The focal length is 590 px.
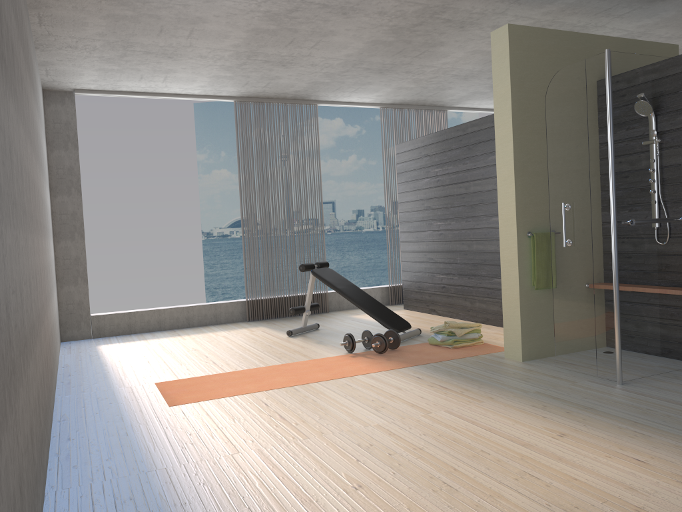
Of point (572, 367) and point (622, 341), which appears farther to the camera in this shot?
point (572, 367)

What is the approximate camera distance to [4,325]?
1.52m

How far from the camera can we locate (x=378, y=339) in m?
4.95

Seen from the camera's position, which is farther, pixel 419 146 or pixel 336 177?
pixel 336 177

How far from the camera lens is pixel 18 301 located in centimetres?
197

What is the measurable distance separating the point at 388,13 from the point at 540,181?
179cm

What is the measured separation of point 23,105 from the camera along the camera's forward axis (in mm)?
2971

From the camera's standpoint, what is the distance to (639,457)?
8.41 ft

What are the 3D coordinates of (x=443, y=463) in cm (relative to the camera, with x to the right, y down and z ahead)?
(45, 92, 261)

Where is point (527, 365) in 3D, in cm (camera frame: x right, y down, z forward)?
(137, 80, 432)

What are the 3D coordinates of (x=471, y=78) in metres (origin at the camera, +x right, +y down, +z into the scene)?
(1.53, -2.08, 6.92)

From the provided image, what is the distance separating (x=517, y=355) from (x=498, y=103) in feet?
6.32

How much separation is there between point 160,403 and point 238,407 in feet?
1.88

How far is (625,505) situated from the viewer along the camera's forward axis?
7.03ft

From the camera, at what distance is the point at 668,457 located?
2.55 meters

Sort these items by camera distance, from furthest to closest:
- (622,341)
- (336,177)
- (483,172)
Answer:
(336,177), (483,172), (622,341)

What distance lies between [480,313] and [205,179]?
3351 cm

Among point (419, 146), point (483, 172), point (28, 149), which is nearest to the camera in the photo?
point (28, 149)

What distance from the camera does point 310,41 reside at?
5.29 m

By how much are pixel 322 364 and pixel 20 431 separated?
312 centimetres

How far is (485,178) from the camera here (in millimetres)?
6055

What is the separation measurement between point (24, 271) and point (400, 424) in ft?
6.46

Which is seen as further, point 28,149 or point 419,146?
point 419,146
